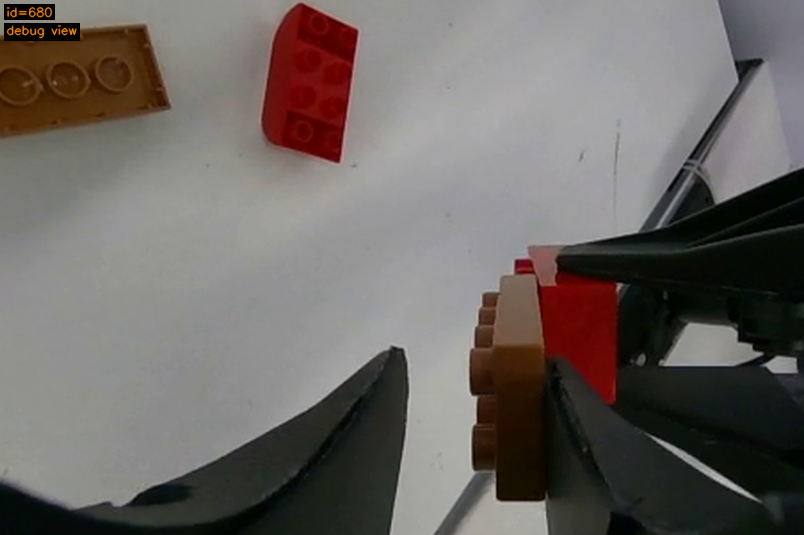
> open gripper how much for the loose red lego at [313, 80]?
3.5 cm.
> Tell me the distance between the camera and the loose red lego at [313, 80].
30.5 cm.
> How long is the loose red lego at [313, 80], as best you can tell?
6.2 cm.
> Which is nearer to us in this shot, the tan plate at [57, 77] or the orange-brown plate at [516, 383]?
The orange-brown plate.
